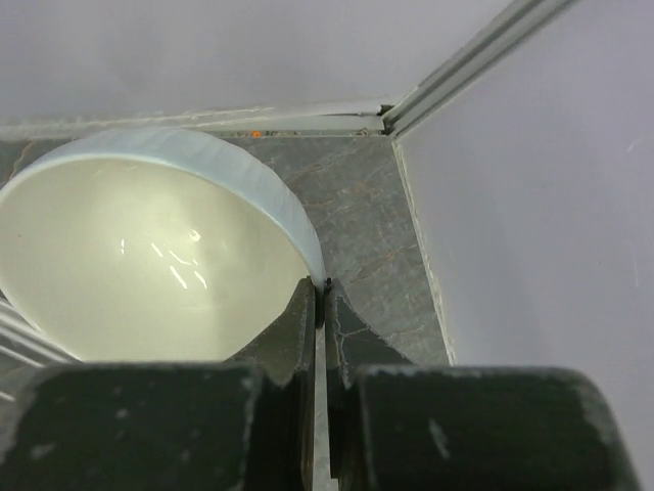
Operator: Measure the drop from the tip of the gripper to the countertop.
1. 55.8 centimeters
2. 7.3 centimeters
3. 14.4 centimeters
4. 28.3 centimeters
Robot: 4
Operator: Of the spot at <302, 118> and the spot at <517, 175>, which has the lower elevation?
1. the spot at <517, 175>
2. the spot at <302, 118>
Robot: 2
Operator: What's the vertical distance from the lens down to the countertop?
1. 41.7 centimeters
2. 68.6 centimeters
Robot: 1
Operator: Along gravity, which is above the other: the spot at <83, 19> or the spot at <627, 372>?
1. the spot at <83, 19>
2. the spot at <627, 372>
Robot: 2
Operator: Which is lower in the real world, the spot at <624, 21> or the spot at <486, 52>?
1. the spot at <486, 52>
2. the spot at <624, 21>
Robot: 1
